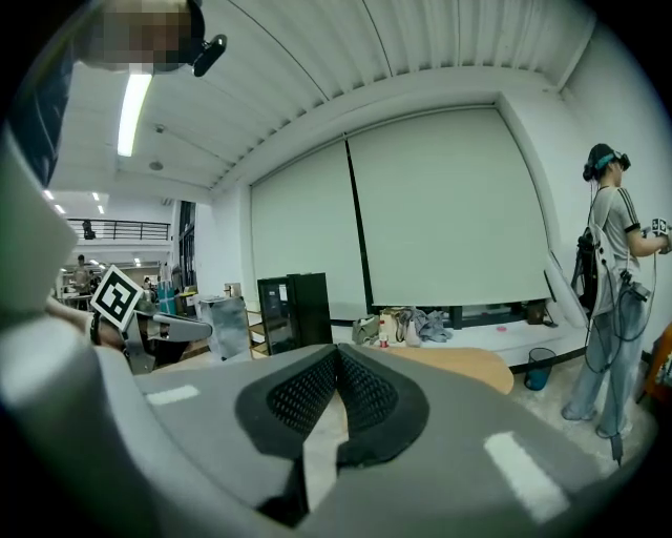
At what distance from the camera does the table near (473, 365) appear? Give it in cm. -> 63.2 cm.
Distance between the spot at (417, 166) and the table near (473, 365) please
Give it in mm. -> That's roughly 1585 mm.
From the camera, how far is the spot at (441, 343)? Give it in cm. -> 103.3 cm.
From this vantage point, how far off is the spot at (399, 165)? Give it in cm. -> Roughly 130.6 cm.
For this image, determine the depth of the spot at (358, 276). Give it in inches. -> Its depth is about 61.3 in.
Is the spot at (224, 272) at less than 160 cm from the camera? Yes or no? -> No.
